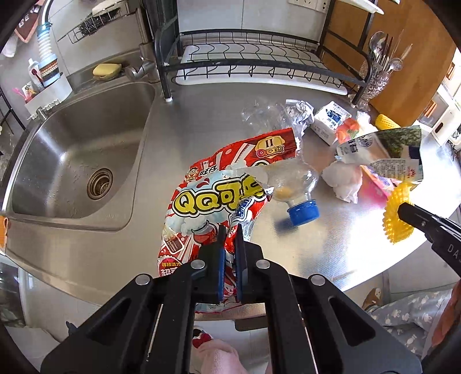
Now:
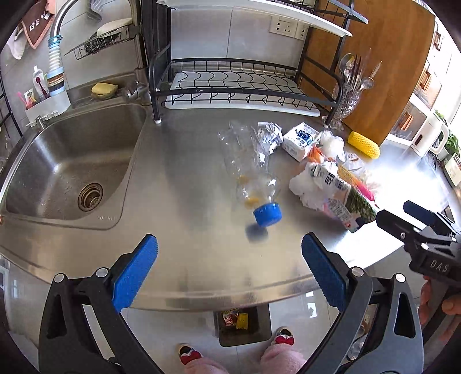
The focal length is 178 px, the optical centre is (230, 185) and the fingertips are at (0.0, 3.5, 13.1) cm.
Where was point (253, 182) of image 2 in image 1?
[287, 173]
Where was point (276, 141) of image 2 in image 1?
[307, 121]
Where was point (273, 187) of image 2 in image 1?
[310, 180]
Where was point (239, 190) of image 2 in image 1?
[271, 182]
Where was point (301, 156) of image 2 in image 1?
[332, 140]
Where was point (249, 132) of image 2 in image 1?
[277, 112]
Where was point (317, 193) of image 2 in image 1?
[352, 185]
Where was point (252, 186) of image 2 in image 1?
[286, 178]
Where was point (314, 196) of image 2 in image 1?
[349, 188]
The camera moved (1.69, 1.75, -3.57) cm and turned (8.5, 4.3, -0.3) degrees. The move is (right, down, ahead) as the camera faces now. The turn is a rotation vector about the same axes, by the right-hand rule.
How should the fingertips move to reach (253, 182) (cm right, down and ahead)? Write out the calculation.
Match in image 1: (287, 173)
Lens distortion: too large to triangulate
Estimated depth ≈ 20.5 cm
Right of the camera = (x − centre x) × depth / focal length = (253 − 230) × 20.5 / 178 = 2.6 cm
Down from the camera = (y − centre y) × depth / focal length = (182 − 185) × 20.5 / 178 = -0.3 cm
Offset = (right, down, depth) − fingertips = (2.6, -0.3, 20.5) − (0.0, 3.5, 13.1) = (2.6, -3.8, 7.4) cm
Is that point where the fingertips would close? no
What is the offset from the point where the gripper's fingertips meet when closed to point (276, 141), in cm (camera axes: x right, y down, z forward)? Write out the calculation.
Match in image 1: (307, 121)
Lens distortion: too large to triangulate
Estimated depth ≈ 28.8 cm
Right of the camera ≈ 7.8 cm
Down from the camera ≈ -7.6 cm
Offset = (right, down, depth) − fingertips = (7.8, -7.6, 28.8) − (0.0, 3.5, 13.1) = (7.8, -11.1, 15.7) cm
Is that point where the fingertips would close? no
